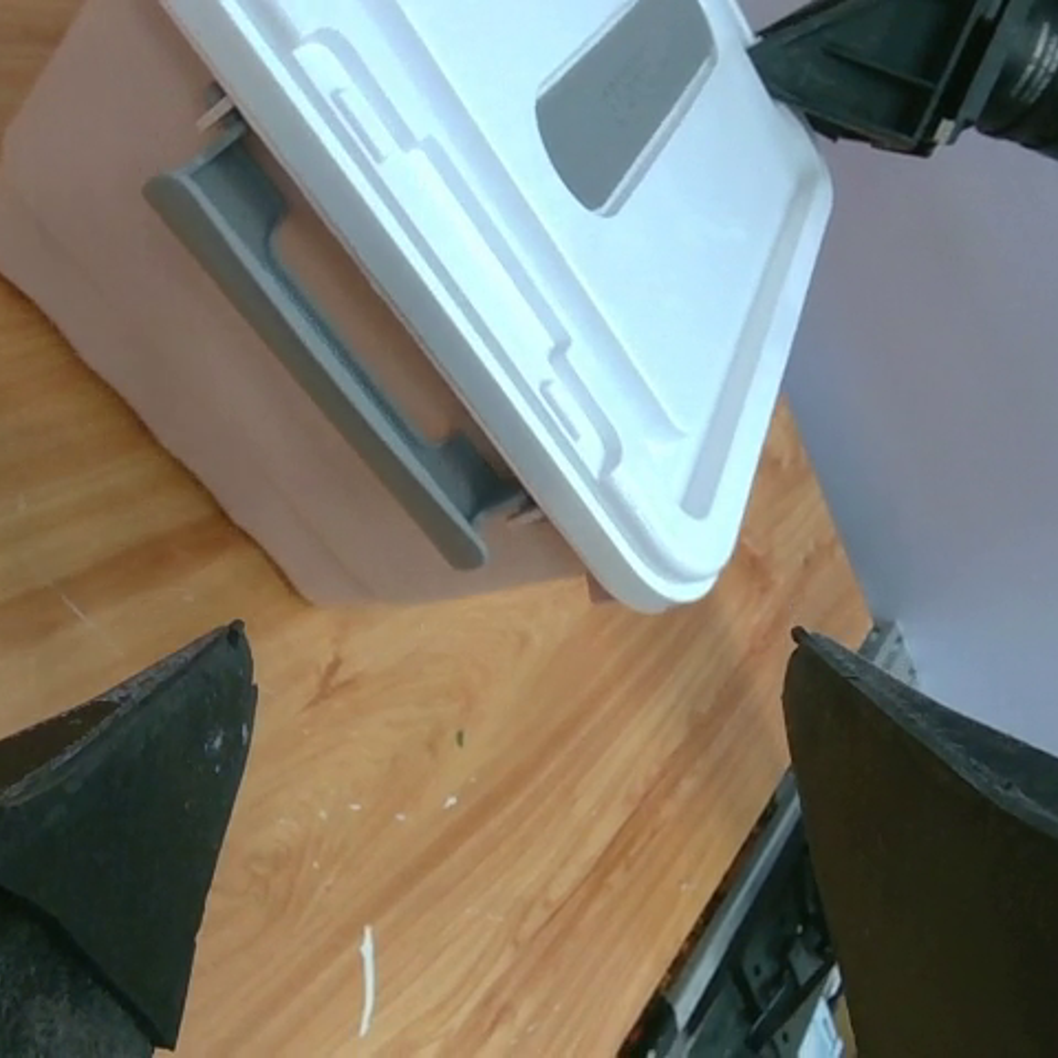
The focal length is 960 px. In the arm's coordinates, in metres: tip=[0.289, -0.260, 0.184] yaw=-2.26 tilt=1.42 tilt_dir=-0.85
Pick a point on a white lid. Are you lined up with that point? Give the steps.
White lid: pixel (547, 155)
Spot straight below the gripper: (41, 790)
Error right in the image ≈ 0.025 m
Error up in the image ≈ 0.140 m
Image right, in the arm's axes = (cos(yaw), sin(yaw)) = (cos(-2.26), sin(-2.26)) = (-0.636, -0.772)
Image up, in the arm's axes = (-sin(yaw), cos(yaw)) = (0.772, -0.636)
Move = error right * image right + error up * image up = 0.025 * (-0.636, -0.772) + 0.140 * (0.772, -0.636) = (0.092, -0.108) m
New position = tip + move = (0.289, -0.260) + (0.092, -0.108) = (0.381, -0.368) m
Distance to move = sqrt(0.092^2 + (-0.108)^2) = 0.142 m
Lined up (within 0.02 m)? 0.142 >= 0.02, so no
